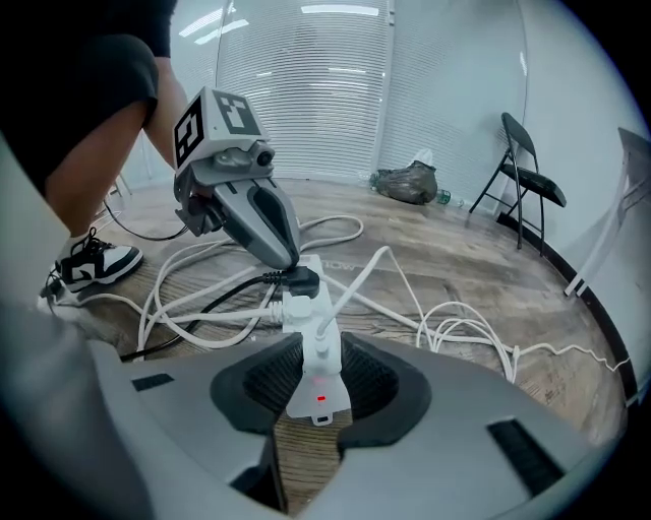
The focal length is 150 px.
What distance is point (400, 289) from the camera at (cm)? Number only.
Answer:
23.7
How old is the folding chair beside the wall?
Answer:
The age of the chair cannot be determined from the photo.
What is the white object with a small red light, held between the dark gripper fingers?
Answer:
A power strip.
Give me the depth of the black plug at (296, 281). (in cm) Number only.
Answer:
15.6
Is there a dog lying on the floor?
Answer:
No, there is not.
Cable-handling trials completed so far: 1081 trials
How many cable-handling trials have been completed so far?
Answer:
A total of 1081 trials have been completed so far.
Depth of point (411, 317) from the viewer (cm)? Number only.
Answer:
19.5
